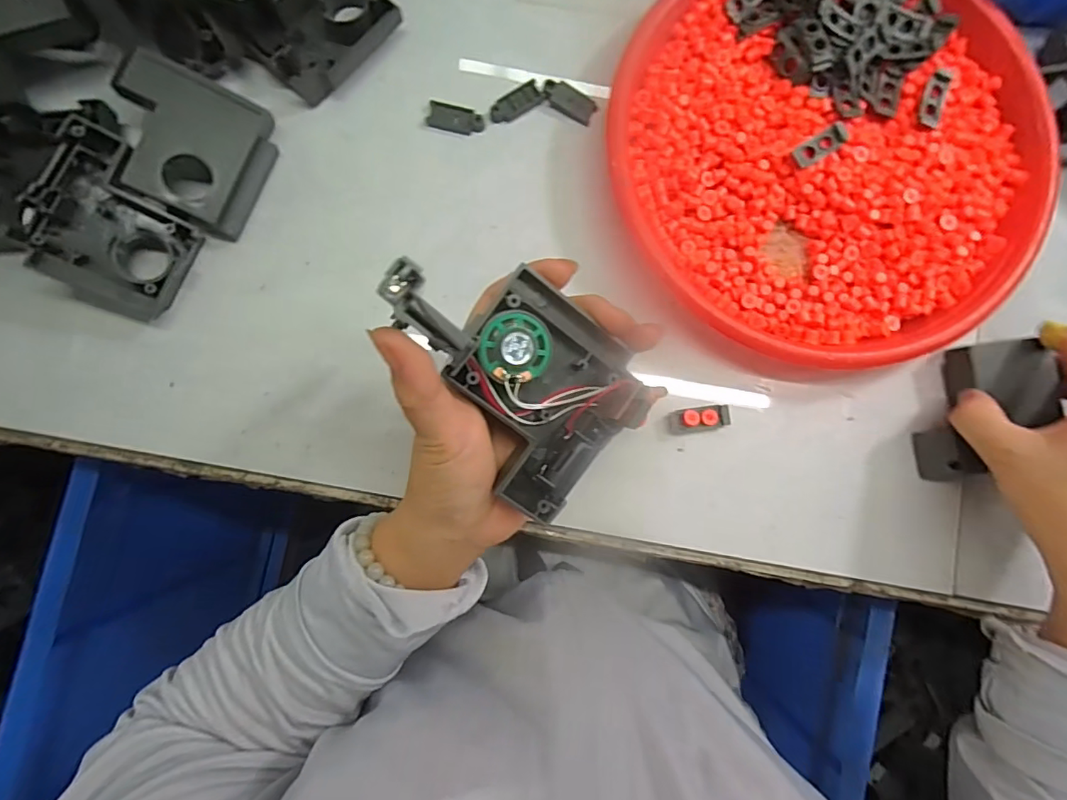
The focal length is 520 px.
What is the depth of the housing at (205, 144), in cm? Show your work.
Edges: (111, 82), (275, 164)
Real size ~ 10.3 cm
Size in pixels = sqrt((275 - 111)**2 + (164 - 82)**2) = 183 px
Distance = focal length * real size / size in pixels = 520 * 10.3 / 183 = 29.3 cm
